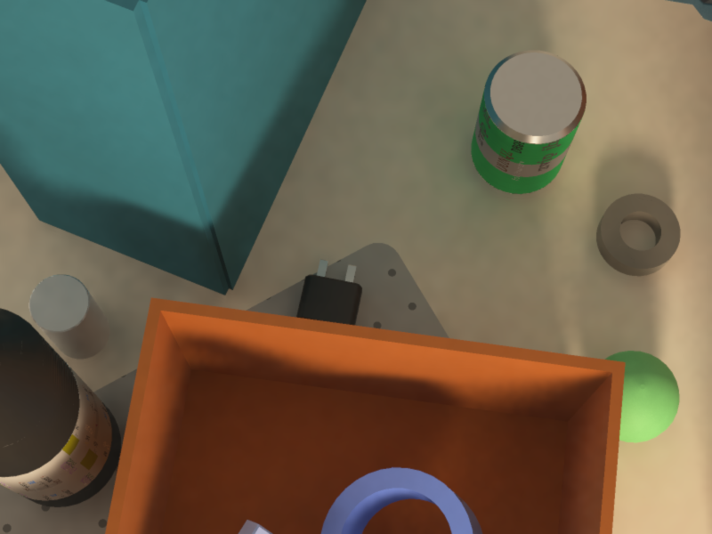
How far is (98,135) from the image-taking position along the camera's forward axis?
2.433 feet

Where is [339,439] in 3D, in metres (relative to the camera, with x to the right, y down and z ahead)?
(-0.012, 0.128, 0.947)

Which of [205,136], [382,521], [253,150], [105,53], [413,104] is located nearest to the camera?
[105,53]

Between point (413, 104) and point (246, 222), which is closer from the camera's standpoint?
point (246, 222)

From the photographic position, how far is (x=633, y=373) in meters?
0.903

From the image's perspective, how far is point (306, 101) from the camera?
38.69 inches

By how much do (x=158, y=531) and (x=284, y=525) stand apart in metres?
0.090

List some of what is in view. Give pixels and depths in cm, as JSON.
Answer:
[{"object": "charger", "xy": [330, 297], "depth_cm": 96.0}]

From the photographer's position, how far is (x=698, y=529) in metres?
0.934

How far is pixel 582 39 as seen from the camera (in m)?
1.053

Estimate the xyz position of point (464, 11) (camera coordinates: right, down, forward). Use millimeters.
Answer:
(90, -213, 1060)

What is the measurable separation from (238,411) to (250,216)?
146 millimetres

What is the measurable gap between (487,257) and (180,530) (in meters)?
0.312

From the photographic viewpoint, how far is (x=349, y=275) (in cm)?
97.5

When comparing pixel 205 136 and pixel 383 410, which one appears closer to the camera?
pixel 205 136

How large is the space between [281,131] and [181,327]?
18.0 centimetres

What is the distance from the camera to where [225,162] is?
2.651 feet

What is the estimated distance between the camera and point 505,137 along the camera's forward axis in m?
0.918
